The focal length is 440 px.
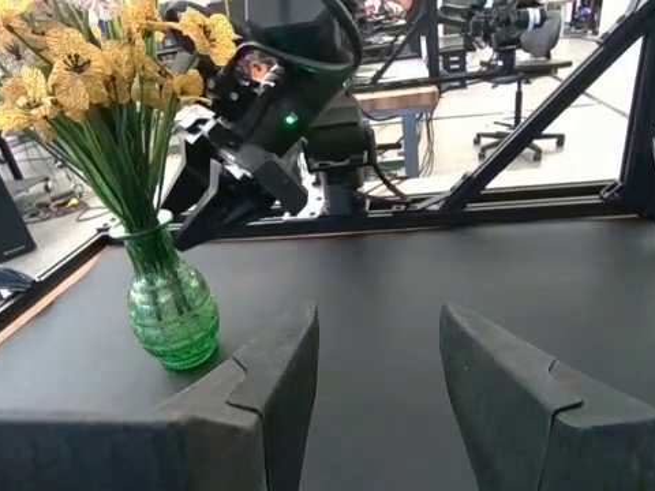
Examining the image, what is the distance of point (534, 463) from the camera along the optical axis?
0.204 ft

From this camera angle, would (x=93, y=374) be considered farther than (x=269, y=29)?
Yes

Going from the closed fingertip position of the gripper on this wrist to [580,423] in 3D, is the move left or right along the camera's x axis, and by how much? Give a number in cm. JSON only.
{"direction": "right", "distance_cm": 1.7}

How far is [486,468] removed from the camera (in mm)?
78

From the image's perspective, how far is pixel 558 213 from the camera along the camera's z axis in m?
0.524

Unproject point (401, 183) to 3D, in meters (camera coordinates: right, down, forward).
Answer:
(0.114, -0.095, 0.673)

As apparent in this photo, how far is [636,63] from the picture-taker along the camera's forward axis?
450mm

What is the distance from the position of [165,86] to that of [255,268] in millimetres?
286

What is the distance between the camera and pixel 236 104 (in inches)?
12.93

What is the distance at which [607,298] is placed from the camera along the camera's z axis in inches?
15.11

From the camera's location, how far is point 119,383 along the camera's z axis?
1.266ft

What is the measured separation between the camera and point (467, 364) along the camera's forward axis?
85 mm

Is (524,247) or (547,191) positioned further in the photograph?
(547,191)

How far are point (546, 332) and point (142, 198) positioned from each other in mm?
330

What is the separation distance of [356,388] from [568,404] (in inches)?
11.53

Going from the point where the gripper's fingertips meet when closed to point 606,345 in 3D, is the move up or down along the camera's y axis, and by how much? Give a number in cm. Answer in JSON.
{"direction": "down", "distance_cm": 5.8}

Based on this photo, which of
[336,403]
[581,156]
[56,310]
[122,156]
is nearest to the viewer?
[122,156]

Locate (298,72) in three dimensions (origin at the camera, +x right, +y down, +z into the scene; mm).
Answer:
(-21, -126, 324)

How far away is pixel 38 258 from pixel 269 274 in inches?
119.36

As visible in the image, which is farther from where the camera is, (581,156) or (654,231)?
(581,156)

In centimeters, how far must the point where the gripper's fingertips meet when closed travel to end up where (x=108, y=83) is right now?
23.8

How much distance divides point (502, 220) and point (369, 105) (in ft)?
3.520

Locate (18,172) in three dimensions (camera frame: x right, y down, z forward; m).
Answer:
(-2.723, -0.644, 3.980)

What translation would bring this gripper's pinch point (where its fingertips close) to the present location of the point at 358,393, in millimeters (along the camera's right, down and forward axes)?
(9, 92, 225)

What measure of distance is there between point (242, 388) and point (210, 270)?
49.4 cm

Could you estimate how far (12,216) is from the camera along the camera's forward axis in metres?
2.972

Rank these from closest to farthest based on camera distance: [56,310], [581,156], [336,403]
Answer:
[336,403], [56,310], [581,156]
